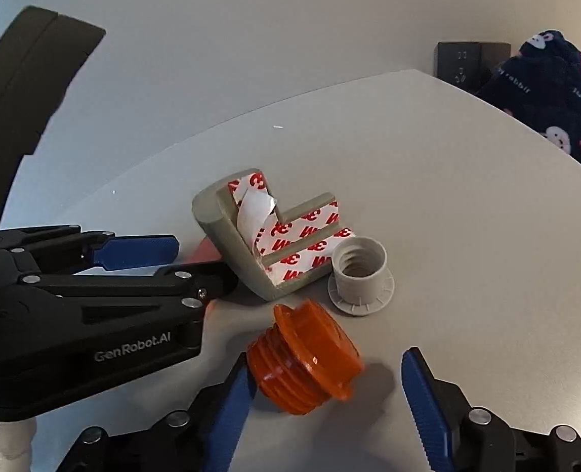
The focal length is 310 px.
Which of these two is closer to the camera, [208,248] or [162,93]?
[208,248]

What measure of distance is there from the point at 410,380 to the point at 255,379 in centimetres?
5.7

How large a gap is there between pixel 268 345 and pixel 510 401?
4.22 inches

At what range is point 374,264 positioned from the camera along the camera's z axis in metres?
0.138

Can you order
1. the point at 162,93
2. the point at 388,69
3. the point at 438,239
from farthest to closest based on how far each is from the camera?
the point at 388,69, the point at 162,93, the point at 438,239

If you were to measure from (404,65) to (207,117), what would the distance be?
0.847ft

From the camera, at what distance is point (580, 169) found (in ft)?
0.590

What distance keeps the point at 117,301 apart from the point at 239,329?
0.251 ft

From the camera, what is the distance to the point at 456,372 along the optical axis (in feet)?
0.365

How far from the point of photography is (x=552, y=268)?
13.0 centimetres

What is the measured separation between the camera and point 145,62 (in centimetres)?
24.8

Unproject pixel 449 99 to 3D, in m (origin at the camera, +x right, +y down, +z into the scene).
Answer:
(0.163, -0.154, 0.281)

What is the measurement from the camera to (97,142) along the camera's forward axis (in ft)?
0.903

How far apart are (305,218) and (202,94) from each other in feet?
0.763

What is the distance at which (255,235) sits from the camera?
0.130 meters

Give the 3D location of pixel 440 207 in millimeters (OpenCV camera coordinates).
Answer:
(92, -20, 178)

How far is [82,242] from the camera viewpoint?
0.139 m

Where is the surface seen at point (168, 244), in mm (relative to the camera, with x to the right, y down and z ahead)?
(-78, 4, 187)

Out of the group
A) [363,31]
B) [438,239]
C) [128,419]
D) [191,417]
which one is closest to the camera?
[191,417]

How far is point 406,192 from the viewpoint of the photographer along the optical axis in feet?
0.629

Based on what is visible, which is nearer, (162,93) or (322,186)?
(322,186)

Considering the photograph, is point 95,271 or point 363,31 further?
point 363,31

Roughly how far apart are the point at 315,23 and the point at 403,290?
29.8 centimetres
